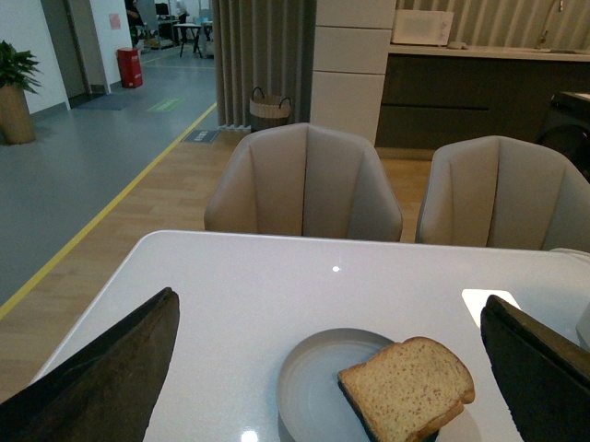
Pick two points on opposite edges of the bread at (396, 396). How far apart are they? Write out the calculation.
Actual size ~ 14.0 cm
Endpoints: (359, 416), (461, 362)
Size in the image = sqrt((461 - 359)**2 + (416 - 362)**2) = 115 px
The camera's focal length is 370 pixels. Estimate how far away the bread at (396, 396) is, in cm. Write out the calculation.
Depth = focal length * actual size / size in the image = 370 * 14.0 / 115 = 45.0 cm
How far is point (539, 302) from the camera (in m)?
0.642
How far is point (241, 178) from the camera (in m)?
0.904
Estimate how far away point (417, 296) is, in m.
0.648
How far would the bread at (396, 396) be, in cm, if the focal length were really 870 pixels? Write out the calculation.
Depth = focal length * actual size / size in the image = 870 * 14.0 / 115 = 105.9 cm
